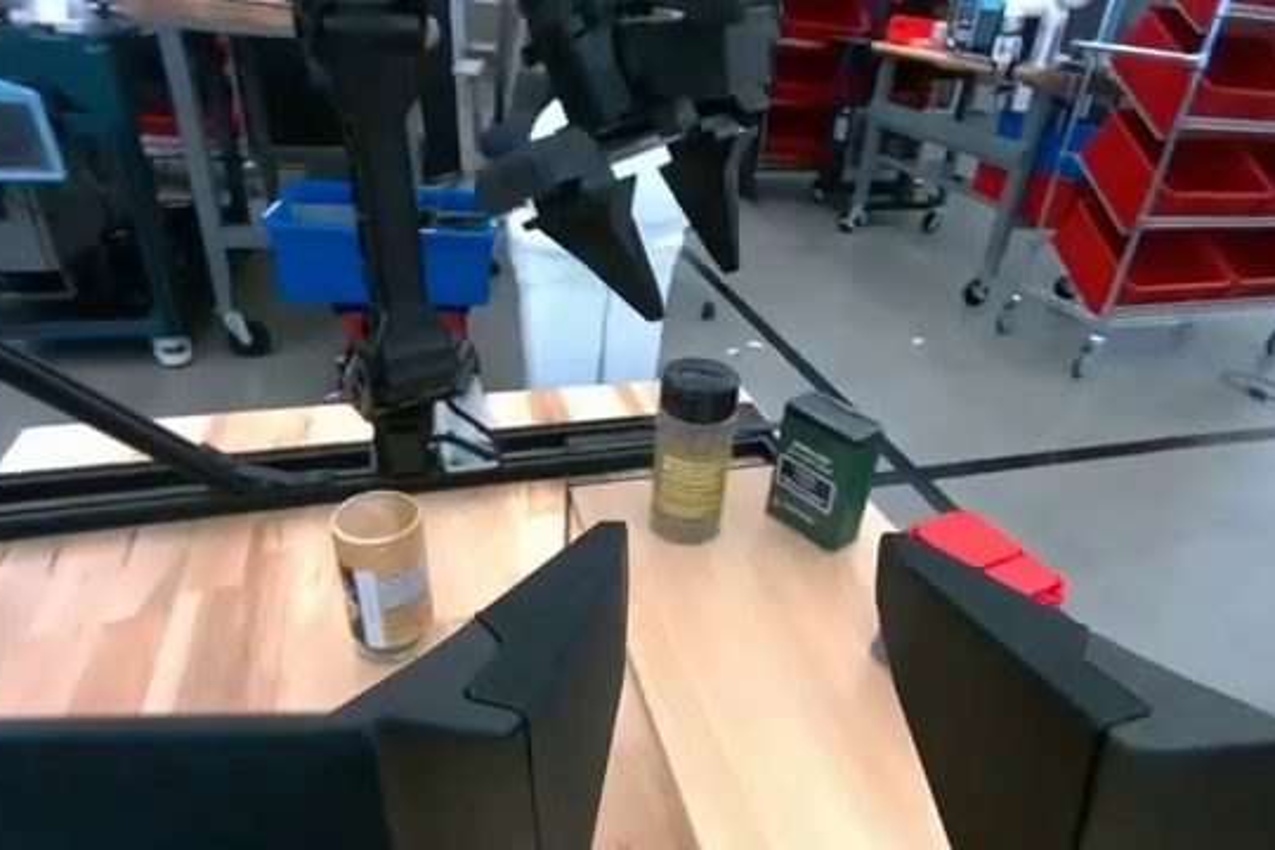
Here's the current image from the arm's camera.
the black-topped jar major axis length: 0.111 m
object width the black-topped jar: 0.042 m
